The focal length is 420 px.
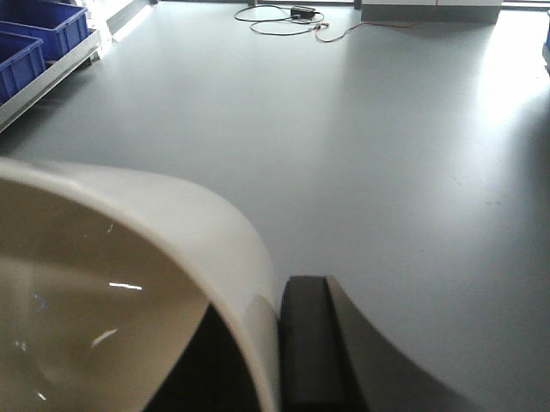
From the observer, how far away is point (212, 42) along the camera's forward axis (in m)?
2.74

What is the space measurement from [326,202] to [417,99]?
85.6 cm

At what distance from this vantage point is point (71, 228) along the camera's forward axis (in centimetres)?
15.7

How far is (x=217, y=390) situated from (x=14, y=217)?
4.33 inches

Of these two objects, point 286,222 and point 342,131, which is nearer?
point 286,222

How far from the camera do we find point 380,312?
1.20 metres

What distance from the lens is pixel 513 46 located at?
2.44 m

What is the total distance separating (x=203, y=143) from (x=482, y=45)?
1.74 m

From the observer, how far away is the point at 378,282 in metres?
1.28

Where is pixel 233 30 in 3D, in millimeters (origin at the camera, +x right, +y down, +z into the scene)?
(-277, -1091, 2884)

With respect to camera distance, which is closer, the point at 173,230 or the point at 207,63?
the point at 173,230

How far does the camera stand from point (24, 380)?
0.502ft

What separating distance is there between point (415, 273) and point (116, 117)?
1.58 meters

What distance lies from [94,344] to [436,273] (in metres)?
1.28

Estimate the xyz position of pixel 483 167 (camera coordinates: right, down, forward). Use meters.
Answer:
(0.808, -0.092, 1.652)

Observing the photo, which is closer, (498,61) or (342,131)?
(342,131)

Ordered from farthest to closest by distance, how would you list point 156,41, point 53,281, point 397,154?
point 156,41 → point 397,154 → point 53,281

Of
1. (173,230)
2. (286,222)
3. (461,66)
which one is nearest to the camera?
(173,230)

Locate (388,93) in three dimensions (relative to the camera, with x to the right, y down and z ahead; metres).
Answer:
(0.568, -0.488, 2.127)

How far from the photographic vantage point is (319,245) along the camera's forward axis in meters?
1.40

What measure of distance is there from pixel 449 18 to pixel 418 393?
10.254 ft

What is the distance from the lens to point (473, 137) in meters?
1.80

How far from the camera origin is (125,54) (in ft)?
8.80
